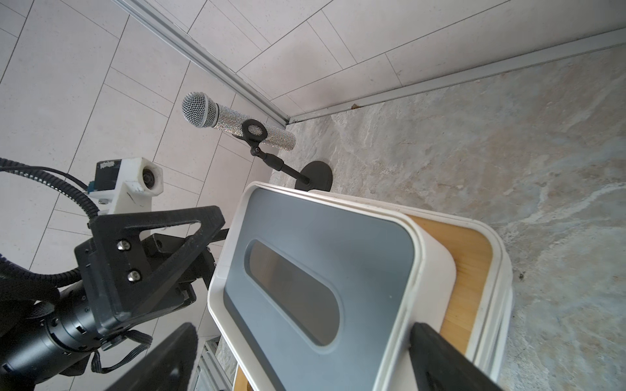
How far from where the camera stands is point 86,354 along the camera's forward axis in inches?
7.78

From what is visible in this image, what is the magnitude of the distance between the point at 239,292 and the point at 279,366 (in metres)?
0.07

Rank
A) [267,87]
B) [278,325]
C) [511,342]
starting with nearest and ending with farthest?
[278,325]
[511,342]
[267,87]

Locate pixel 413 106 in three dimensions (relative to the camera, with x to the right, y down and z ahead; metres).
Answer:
(0.213, -0.183, 0.423)

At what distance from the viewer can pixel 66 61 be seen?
17.52 inches

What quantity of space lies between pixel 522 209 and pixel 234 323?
0.36 m

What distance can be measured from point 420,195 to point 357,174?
0.14m

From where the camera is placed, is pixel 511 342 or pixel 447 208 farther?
pixel 447 208

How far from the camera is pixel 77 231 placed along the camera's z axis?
1.606 feet

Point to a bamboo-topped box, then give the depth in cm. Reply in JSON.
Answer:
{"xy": [469, 270], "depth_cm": 12.9}

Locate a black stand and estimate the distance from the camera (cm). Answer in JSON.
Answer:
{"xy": [315, 176], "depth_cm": 54.7}

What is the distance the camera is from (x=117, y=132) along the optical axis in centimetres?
51.1

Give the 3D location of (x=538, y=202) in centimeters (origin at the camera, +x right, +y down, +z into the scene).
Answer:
(28.9, -0.6, 26.9)

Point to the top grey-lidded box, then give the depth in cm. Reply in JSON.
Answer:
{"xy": [321, 243], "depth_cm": 14.6}

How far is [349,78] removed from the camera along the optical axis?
49.0cm

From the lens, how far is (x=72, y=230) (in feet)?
1.59

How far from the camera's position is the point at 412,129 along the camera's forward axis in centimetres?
41.2

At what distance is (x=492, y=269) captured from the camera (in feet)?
0.40

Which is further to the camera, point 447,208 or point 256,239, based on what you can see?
point 447,208

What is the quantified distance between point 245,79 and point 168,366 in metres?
0.69
